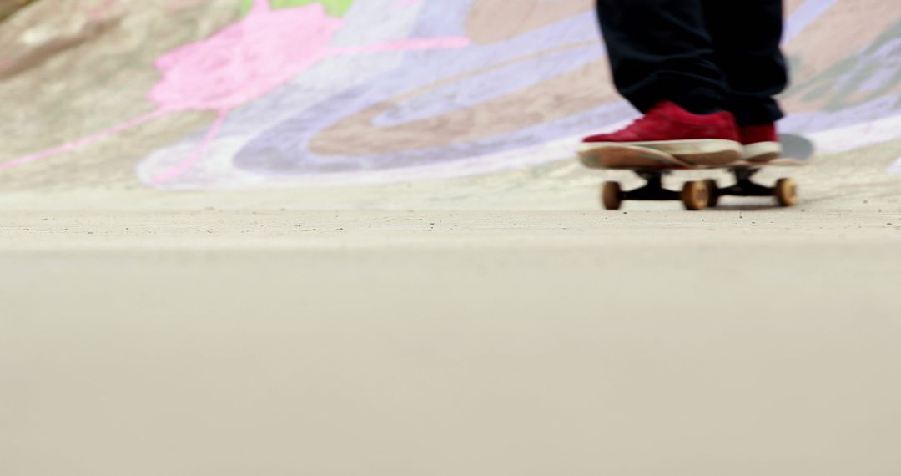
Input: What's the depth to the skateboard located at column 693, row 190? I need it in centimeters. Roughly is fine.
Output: It's roughly 244 cm from the lens.
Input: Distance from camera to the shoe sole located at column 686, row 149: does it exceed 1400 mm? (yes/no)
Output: Yes
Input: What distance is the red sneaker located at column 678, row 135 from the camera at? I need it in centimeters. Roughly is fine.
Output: 242 cm from the camera.
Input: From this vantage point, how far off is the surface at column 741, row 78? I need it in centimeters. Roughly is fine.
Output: The surface at column 741, row 78 sits about 264 cm away.
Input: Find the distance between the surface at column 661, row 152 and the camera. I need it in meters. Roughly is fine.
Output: I'd estimate 2.41 m.
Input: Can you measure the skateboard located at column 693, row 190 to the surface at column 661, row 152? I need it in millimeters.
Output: Close to 92 mm.
